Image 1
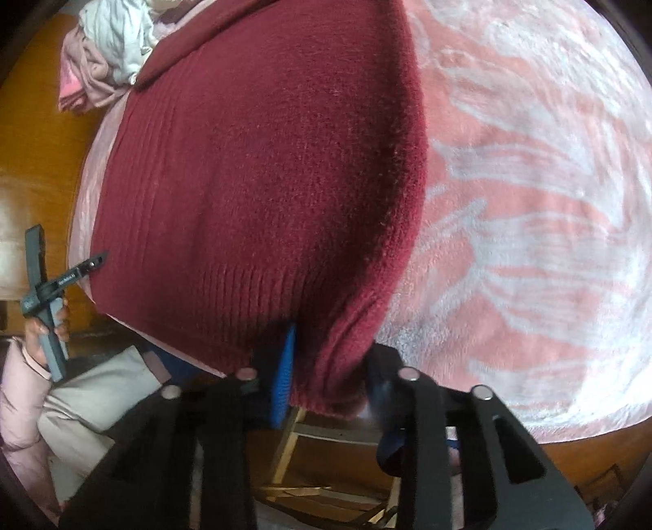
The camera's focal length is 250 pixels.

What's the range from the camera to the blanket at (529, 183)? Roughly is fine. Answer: roughly 86 mm
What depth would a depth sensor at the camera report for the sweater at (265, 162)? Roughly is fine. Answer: roughly 130 mm
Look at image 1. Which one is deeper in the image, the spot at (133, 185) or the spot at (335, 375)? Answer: the spot at (133, 185)
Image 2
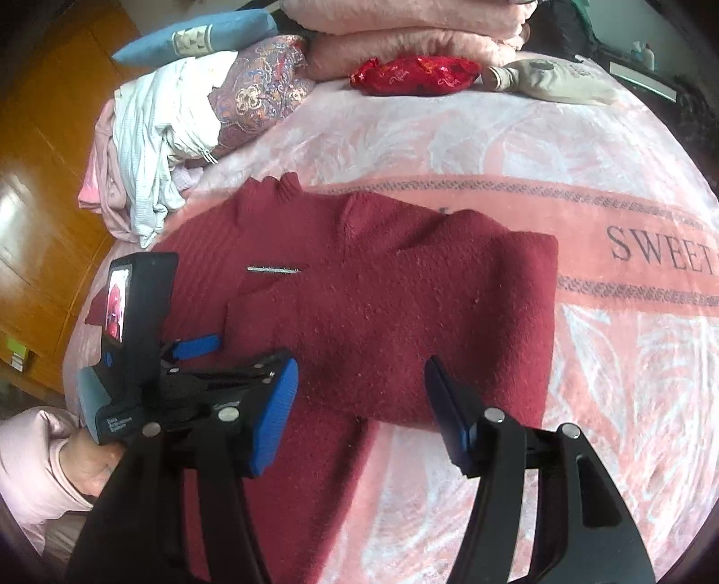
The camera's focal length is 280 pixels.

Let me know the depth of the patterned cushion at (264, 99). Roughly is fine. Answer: roughly 410 mm
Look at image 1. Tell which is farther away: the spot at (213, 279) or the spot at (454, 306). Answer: the spot at (213, 279)
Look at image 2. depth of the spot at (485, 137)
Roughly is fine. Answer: roughly 294 mm
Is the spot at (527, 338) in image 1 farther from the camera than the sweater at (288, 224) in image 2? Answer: no
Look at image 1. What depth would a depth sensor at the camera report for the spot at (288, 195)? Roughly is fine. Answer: roughly 125 mm
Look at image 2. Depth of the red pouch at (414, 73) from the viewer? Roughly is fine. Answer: roughly 405 mm
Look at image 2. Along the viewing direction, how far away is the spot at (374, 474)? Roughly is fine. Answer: roughly 168 mm
